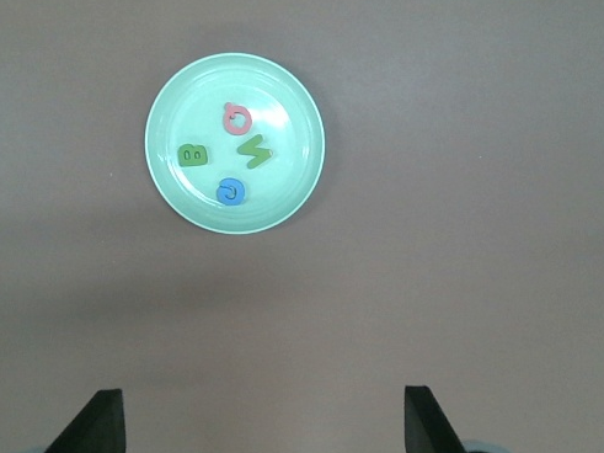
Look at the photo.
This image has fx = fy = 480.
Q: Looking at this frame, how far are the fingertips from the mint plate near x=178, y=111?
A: Close to 43.4 centimetres.
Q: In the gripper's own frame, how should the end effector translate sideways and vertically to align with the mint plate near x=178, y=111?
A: Shift 11.7 centimetres left and 14.1 centimetres up.
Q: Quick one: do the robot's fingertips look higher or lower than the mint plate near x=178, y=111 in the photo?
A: In the photo, the robot's fingertips appear lower than the mint plate near x=178, y=111.
